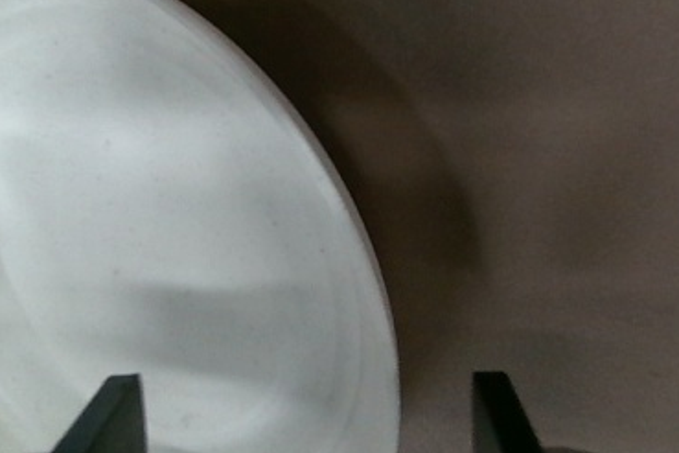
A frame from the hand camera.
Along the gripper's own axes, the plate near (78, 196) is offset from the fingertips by 7.2 centimeters to the left, 3.6 centimeters up and 5.7 centimeters forward.
